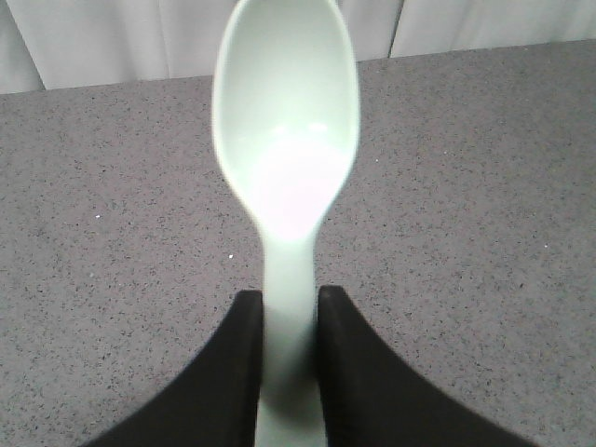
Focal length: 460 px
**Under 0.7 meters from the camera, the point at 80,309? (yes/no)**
yes

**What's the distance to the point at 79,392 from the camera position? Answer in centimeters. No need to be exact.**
41 centimeters

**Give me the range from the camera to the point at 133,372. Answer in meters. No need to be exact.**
0.42 meters

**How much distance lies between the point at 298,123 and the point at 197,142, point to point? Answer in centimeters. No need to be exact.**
46 centimeters

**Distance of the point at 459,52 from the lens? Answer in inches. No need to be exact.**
29 inches

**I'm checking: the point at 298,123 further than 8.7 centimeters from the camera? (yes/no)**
yes

